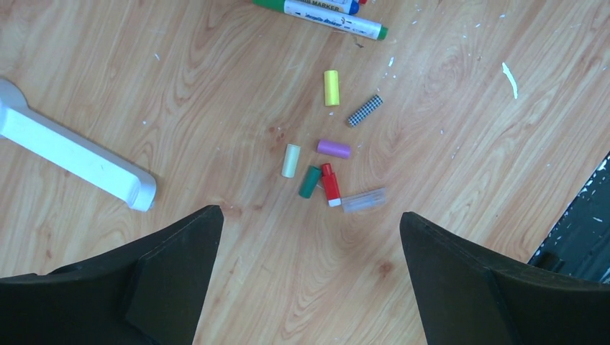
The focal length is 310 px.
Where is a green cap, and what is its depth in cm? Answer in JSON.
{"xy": [314, 172], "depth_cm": 29.1}
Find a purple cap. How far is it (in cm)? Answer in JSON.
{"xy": [329, 147], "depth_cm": 28.6}
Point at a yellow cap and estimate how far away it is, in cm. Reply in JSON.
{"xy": [331, 75], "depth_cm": 27.5}
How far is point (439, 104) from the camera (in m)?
0.281
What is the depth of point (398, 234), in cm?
30.4
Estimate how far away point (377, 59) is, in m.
0.279
